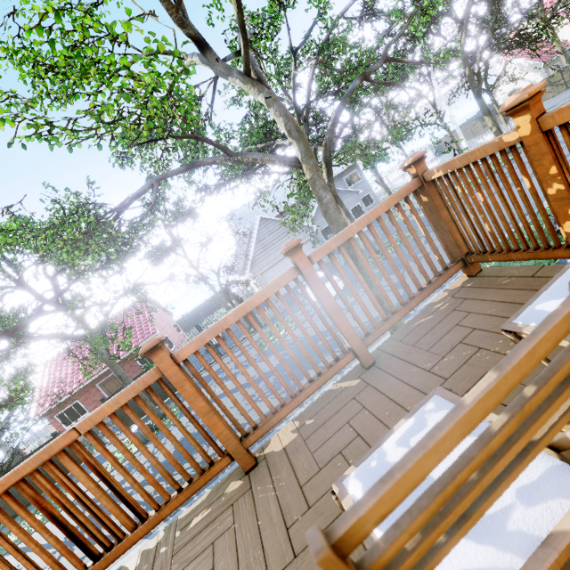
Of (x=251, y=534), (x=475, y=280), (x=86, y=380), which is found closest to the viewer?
(x=251, y=534)

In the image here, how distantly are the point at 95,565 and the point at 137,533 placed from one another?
10.7 inches

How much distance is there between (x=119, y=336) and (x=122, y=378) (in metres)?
10.0

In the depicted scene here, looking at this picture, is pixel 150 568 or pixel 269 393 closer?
pixel 150 568

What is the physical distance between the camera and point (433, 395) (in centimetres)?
94

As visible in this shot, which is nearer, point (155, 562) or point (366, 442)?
point (366, 442)

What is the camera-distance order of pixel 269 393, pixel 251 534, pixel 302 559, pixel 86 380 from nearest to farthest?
1. pixel 302 559
2. pixel 251 534
3. pixel 269 393
4. pixel 86 380

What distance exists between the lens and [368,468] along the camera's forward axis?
2.76 feet

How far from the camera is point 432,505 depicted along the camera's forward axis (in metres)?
0.35

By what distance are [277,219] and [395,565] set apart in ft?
72.6

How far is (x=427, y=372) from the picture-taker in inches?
68.6

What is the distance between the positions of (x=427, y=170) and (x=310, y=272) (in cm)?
123

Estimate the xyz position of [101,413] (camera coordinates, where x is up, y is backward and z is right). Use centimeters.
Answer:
(-77, -170, -109)

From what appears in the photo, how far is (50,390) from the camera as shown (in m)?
22.5

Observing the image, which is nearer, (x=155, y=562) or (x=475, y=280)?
(x=155, y=562)

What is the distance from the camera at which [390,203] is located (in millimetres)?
2135

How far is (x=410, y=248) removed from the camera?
2.21 metres

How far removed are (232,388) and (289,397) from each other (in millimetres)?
13231

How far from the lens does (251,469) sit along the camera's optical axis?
75.9 inches

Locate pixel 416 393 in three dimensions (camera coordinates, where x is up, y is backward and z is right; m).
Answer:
(-0.63, -1.66, 0.76)

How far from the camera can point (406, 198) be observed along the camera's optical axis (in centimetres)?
219

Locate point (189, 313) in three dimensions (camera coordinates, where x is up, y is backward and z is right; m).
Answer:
(-4.15, -40.91, -13.74)

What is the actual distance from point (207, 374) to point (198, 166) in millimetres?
13888
